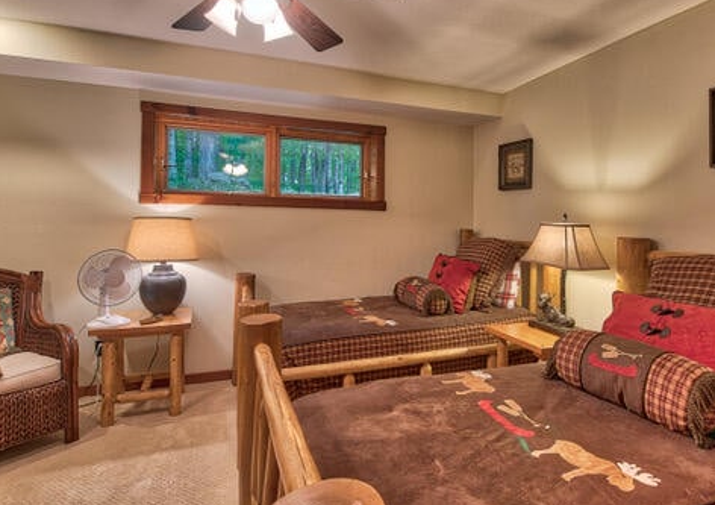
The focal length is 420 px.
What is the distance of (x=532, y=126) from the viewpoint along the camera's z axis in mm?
3161

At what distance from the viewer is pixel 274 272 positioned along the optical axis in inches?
144

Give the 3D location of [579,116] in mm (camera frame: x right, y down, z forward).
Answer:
(1527, -938, 2666)

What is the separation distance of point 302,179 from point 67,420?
222cm

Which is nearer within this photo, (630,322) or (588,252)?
(630,322)

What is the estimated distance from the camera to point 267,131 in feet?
11.7

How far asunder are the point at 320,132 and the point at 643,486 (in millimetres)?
3302

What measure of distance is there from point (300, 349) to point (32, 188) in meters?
2.31

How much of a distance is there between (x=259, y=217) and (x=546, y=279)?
2314mm

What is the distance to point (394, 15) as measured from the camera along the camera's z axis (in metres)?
2.25

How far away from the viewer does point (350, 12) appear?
88.3 inches

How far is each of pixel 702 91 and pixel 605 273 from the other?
1.14 metres

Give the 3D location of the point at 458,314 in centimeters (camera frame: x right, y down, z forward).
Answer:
(69, 41, 279)

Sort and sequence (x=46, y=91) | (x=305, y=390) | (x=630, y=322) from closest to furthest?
(x=630, y=322), (x=305, y=390), (x=46, y=91)

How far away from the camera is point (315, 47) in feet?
6.79

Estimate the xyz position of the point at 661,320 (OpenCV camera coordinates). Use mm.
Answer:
(1155, 258, 1488)

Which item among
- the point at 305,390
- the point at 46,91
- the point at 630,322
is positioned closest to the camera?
the point at 630,322

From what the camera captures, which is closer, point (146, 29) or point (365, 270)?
point (146, 29)

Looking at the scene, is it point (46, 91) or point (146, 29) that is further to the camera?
point (46, 91)

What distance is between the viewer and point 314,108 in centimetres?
355

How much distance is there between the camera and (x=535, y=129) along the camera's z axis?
3.13 metres

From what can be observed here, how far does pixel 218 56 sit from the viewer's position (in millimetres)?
2924

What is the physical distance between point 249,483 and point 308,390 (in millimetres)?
682
